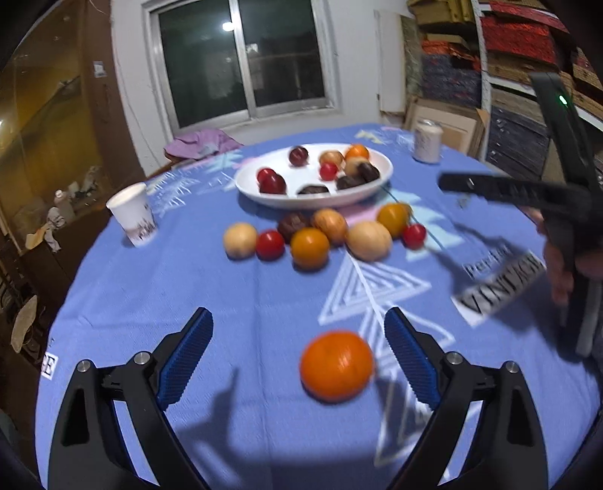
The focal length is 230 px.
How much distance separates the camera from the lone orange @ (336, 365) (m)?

0.116

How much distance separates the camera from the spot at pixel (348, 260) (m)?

0.231

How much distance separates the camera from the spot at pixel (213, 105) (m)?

1.253

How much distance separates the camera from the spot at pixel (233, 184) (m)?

0.430

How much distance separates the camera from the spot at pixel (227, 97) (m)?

1.239

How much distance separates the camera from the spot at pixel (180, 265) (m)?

0.258

